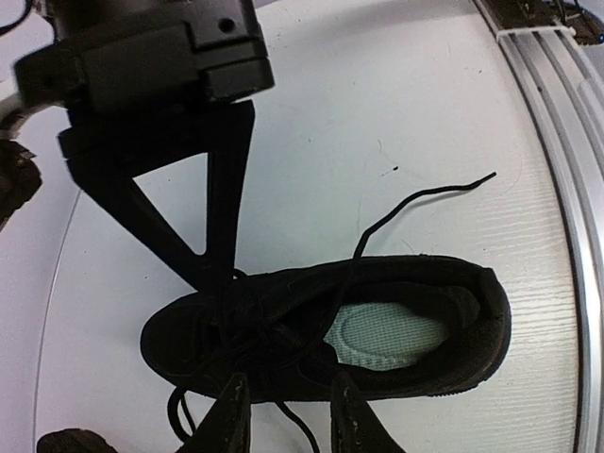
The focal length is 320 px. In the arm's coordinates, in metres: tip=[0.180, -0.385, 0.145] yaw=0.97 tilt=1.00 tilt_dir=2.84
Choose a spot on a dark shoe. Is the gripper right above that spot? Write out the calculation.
Dark shoe: at (267, 332)
Going straight down, the gripper lands at: (377, 377)
Error right in the picture ≈ -0.032 m
Error up in the picture ≈ 0.024 m
Picture right, in the arm's axes = (cos(yaw), sin(yaw)) = (cos(0.97), sin(0.97)) = (0.565, 0.825)
Picture up, in the arm's axes = (-sin(yaw), cos(yaw)) = (-0.825, 0.565)
Move = error right × picture right + error up × picture up = -0.032 × (0.565, 0.825) + 0.024 × (-0.825, 0.565) = (-0.038, -0.013) m
Target = tip + move = (0.180, -0.385) + (-0.038, -0.013) = (0.142, -0.398) m
Distance to move = √((-0.038)² + (-0.013)²) = 0.040 m
Lined up (within 0.02 m)? 0.040 ≥ 0.02, so no
